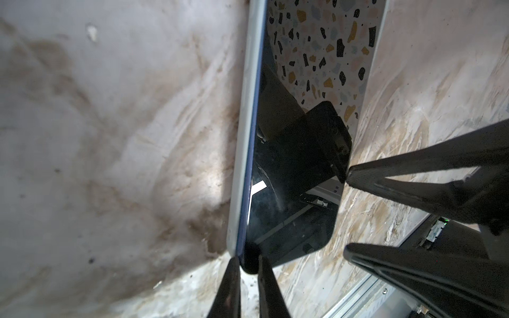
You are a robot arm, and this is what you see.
- I'm aiming for the phone located at 294,138: left or right from here?
a. left b. right
- b
- Would the gripper still be short of the phone located at 294,138 after advancing 4.3 cm in the direction it points?
a. Yes b. No
- b
